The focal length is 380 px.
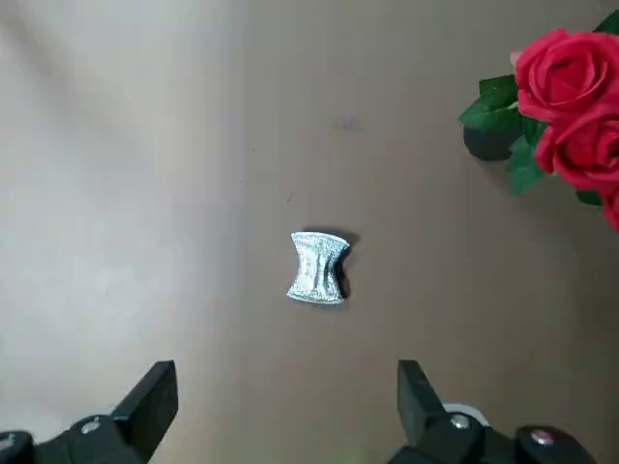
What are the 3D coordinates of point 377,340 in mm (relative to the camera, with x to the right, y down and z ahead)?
(115, 184, 642)

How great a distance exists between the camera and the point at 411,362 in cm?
12.9

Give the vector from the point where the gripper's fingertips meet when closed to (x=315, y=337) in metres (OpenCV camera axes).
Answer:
(0.017, 0.126, 0.493)

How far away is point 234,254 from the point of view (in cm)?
64.0

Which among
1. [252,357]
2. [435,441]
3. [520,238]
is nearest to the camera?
[435,441]

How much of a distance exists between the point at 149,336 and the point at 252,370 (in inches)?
7.66

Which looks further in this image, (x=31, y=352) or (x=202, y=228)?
(x=31, y=352)

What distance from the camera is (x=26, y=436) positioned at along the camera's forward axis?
0.312 ft

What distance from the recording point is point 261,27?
1.951 ft

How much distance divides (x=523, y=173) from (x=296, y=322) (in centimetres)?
43.3

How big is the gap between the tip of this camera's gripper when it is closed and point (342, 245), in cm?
46.3

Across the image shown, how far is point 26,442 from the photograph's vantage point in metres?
0.093

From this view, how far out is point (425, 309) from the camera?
630 mm

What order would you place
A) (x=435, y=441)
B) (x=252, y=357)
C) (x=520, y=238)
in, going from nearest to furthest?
(x=435, y=441) → (x=520, y=238) → (x=252, y=357)

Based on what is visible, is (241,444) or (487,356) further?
(241,444)

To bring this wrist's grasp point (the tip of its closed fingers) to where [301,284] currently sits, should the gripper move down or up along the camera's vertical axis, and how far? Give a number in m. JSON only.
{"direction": "down", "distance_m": 0.031}

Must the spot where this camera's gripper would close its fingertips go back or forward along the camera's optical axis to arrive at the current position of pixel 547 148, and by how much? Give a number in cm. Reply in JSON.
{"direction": "forward", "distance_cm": 10.5}

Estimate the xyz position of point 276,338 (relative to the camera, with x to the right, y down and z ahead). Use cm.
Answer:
(-6.0, 18.3, 65.2)

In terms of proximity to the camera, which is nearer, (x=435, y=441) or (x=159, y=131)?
(x=435, y=441)

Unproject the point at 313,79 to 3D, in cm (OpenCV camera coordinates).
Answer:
(0.5, -24.7, 59.9)

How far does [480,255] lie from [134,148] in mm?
604

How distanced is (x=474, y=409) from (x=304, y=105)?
1.939 ft

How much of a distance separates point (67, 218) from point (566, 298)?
858mm

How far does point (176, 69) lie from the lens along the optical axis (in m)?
0.611

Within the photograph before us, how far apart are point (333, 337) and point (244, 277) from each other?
0.185 m

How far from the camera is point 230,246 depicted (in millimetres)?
639

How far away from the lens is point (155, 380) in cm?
12.1
